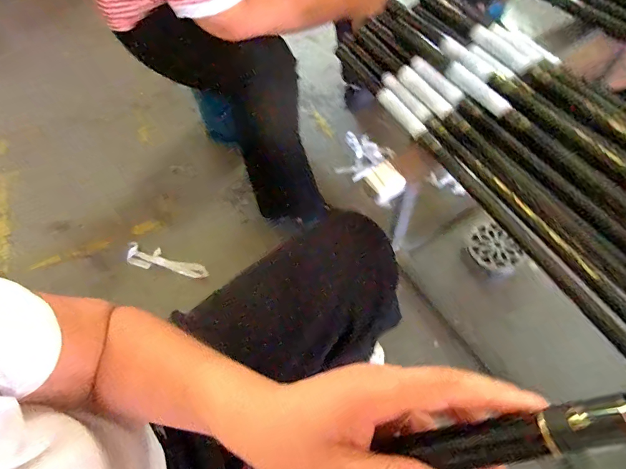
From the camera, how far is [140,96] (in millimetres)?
1289

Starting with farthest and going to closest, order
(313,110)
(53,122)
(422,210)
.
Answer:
(53,122) → (313,110) → (422,210)

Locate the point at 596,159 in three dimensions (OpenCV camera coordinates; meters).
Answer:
(0.302, -0.080, 0.384)

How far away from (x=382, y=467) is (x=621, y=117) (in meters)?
0.466

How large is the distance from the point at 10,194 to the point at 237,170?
0.649 m

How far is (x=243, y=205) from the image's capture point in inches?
41.96

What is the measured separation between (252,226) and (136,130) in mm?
557

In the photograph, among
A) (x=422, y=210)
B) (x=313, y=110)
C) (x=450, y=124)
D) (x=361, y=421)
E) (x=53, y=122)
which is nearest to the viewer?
(x=361, y=421)

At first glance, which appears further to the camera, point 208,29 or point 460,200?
point 460,200

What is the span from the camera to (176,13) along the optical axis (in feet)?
2.027

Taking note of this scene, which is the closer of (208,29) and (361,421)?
(361,421)

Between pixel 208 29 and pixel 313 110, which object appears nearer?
pixel 208 29

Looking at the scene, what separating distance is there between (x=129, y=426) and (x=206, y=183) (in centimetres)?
87.1

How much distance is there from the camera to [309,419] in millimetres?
198

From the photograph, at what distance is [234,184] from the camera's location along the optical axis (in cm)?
108.2

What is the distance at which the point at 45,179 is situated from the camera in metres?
1.167

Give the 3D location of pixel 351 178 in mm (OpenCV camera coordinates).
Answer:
(112, -163, 1074)

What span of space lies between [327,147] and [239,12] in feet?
2.000

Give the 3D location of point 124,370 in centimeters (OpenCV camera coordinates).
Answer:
(-15.2, 11.0, 31.1)

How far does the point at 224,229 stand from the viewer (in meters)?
1.061

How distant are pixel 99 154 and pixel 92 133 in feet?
0.305

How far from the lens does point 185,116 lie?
123.5cm

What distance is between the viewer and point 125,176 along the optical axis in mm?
1193
